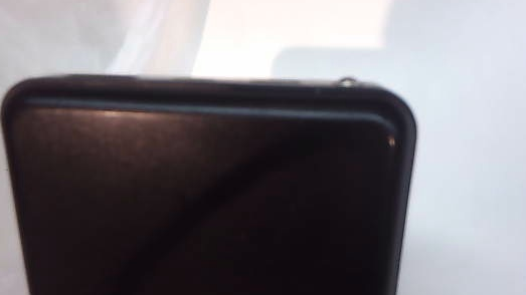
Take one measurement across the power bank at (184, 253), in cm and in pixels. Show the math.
True size ≈ 6.6 cm
Edges: (23, 251), (399, 257)
Size in pixels = √((399 - 23)² + (257 - 251)²) = 376 px
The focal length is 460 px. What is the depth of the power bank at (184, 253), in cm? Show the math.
Distance from the camera = focal length · true size / size in pixels = 460 · 6.6 / 376 = 8.1 cm
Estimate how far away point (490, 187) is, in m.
0.15
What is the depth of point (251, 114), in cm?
7.0
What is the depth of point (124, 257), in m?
0.08
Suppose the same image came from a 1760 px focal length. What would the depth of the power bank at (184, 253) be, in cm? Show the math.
Distance from the camera = focal length · true size / size in pixels = 1760 · 6.6 / 376 = 30.9 cm
